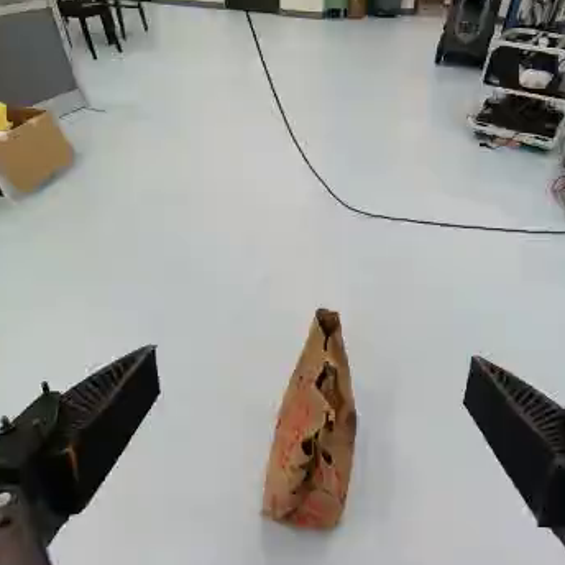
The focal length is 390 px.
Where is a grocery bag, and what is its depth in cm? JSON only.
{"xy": [312, 431], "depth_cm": 70.8}
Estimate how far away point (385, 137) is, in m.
2.583
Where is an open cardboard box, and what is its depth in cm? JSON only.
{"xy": [35, 158], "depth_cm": 190.8}
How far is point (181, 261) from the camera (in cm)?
157.0
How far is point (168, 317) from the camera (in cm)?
134.5
